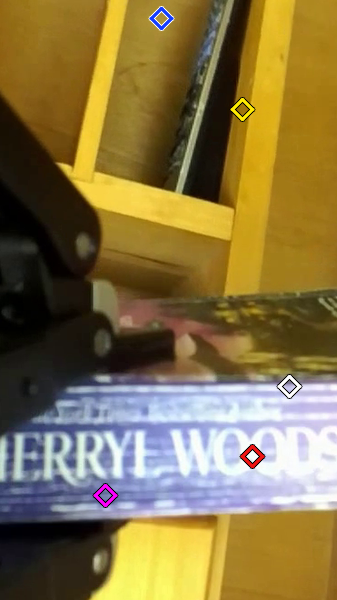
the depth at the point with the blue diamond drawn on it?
about 50.6 centimeters
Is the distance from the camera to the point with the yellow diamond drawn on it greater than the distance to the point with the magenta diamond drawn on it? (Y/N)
Y
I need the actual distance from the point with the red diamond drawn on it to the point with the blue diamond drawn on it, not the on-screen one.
about 44.5 centimeters
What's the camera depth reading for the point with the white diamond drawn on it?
about 13.6 centimeters
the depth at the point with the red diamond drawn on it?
about 13.6 centimeters
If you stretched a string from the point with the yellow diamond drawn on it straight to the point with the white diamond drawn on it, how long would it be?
about 26.1 centimeters
